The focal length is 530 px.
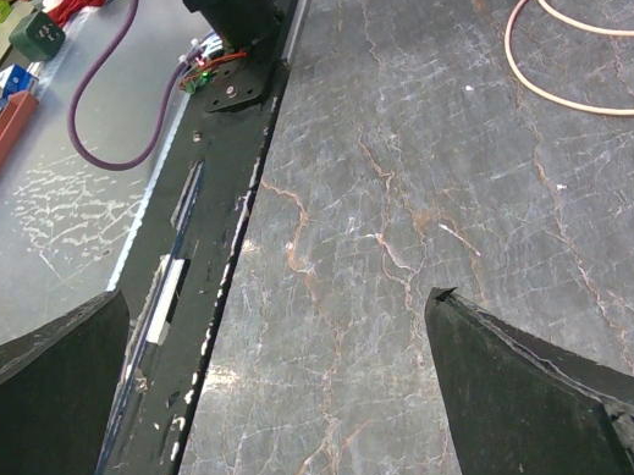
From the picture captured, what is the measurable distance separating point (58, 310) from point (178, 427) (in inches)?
7.80

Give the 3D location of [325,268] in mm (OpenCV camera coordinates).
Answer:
(5, 20, 341)

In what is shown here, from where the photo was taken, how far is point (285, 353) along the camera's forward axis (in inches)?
12.59

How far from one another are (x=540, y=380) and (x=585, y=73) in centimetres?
29.3

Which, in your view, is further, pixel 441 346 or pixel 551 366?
pixel 441 346

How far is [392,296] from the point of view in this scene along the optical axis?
0.31m

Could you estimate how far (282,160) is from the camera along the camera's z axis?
1.369 ft

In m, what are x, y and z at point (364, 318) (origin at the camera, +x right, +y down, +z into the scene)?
(0.027, 0.047, 0.307)

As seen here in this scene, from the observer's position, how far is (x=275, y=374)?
0.32 metres

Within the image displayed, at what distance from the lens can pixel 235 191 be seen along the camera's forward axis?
16.73 inches

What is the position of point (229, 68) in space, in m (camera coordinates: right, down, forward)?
(-0.087, -0.165, 0.512)

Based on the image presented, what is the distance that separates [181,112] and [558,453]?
1.660ft

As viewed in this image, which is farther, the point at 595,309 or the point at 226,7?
the point at 226,7

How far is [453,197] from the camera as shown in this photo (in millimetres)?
322

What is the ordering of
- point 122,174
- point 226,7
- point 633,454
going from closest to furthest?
point 633,454, point 226,7, point 122,174

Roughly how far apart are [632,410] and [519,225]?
23.6cm

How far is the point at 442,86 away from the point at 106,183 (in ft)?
1.13

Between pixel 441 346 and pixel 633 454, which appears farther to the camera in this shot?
pixel 441 346

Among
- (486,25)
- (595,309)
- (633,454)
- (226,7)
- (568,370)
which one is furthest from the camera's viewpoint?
(226,7)

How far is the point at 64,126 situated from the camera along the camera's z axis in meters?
0.66

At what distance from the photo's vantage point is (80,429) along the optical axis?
111 millimetres

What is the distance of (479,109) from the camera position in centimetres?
35.0

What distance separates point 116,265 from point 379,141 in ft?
0.81
